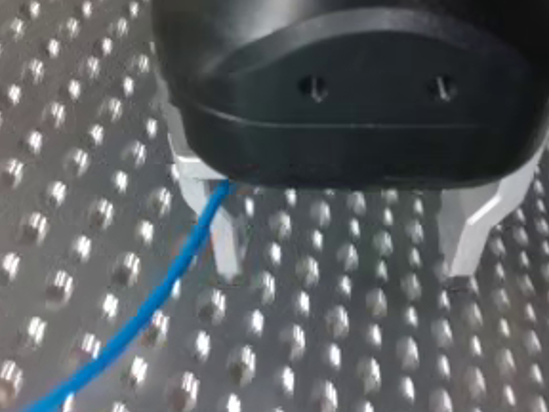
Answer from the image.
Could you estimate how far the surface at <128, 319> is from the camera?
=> Roughly 167 millimetres
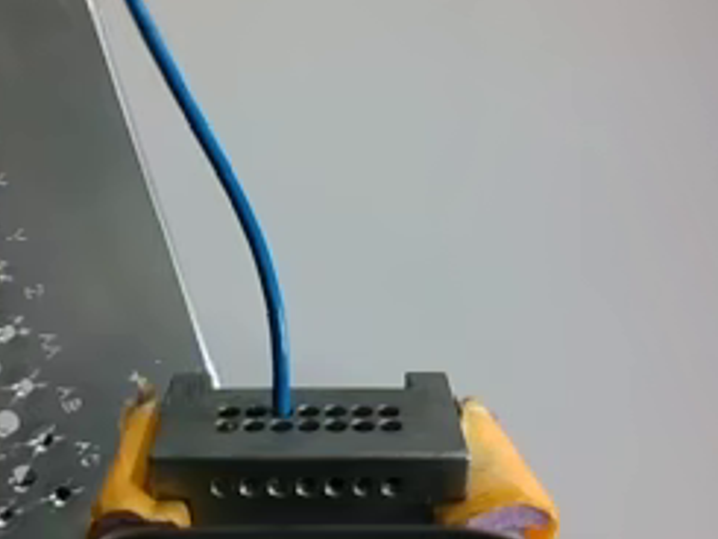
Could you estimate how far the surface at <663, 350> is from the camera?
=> Roughly 379 millimetres
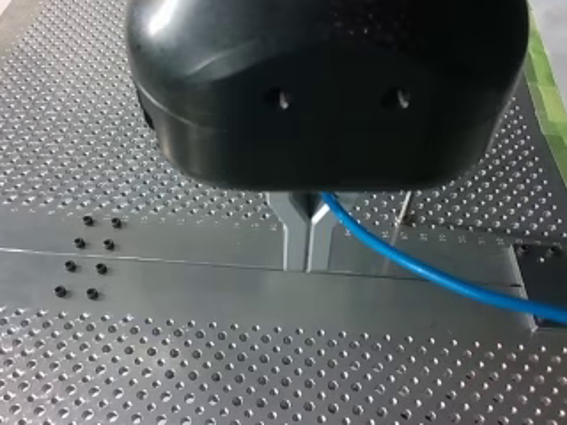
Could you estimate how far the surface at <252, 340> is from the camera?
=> Roughly 483 millimetres
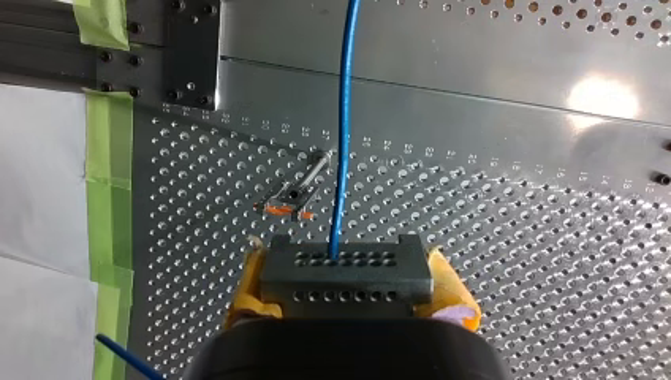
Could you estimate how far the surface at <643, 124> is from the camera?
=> Roughly 418 millimetres
